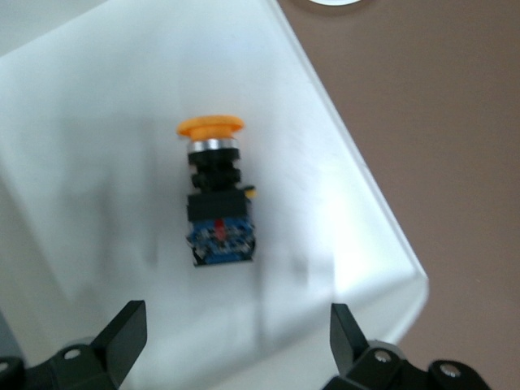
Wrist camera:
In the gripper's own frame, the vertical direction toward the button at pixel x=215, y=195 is up.
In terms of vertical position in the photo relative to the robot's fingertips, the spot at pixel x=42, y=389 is further down.
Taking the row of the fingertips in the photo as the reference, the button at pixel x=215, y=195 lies above it.
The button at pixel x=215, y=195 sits 6.5cm from the gripper's fingertips.
